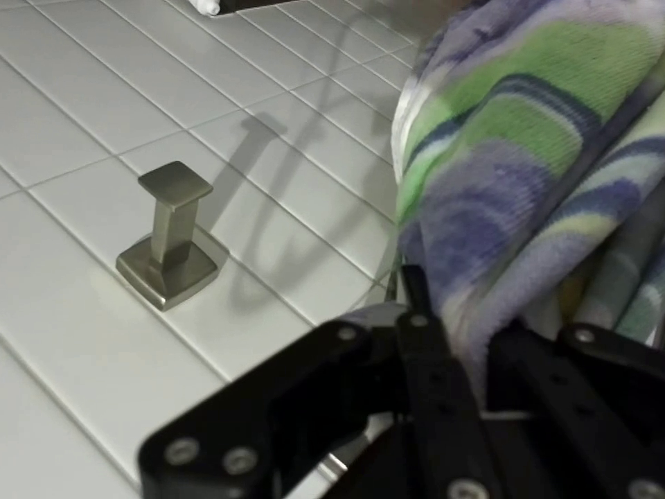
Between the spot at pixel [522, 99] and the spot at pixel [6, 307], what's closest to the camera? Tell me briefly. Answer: The nearer one is the spot at pixel [522, 99].
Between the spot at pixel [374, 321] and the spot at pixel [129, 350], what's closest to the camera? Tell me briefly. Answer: The nearer one is the spot at pixel [374, 321].
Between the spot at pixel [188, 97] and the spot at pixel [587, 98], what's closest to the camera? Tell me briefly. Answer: The nearer one is the spot at pixel [587, 98].
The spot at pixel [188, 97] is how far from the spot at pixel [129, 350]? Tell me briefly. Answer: I get 28.7cm.
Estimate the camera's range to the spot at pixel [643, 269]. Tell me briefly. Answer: About 13.8cm.
